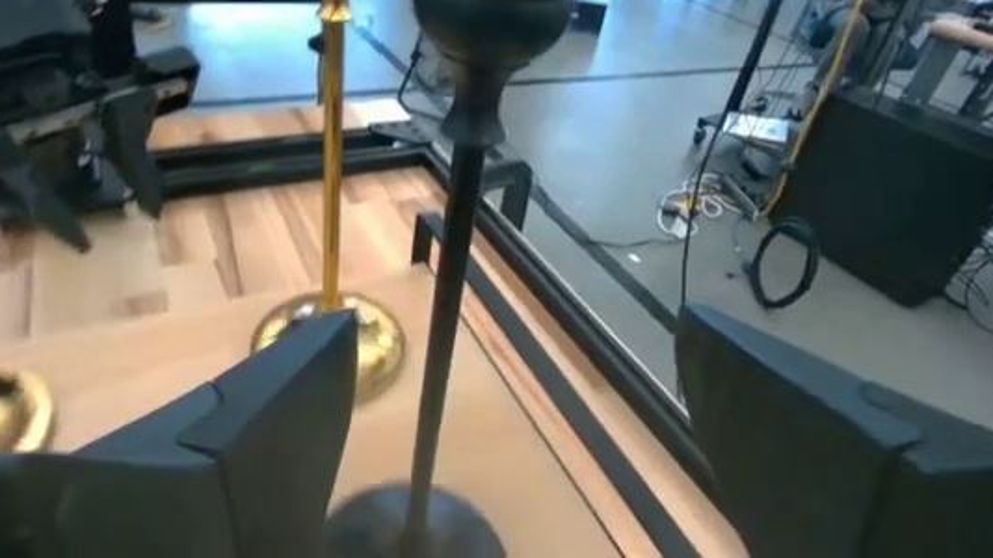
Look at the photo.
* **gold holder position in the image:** [331, 112]
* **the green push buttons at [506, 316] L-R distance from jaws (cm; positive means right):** not in view
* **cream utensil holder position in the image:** not in the image
